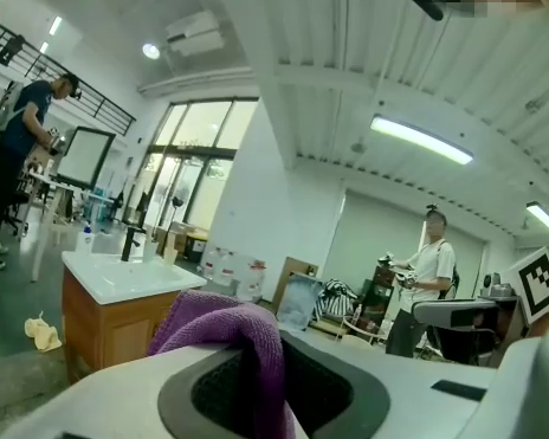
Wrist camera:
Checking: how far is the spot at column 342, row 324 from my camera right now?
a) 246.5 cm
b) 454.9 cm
a
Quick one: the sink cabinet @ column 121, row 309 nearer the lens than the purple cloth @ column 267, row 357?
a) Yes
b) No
b
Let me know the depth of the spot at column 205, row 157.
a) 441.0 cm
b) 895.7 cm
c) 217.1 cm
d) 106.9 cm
a
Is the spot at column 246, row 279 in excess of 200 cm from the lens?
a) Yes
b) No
a
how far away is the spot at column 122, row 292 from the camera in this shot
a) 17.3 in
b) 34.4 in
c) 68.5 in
a
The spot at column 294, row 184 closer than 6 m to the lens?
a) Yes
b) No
a
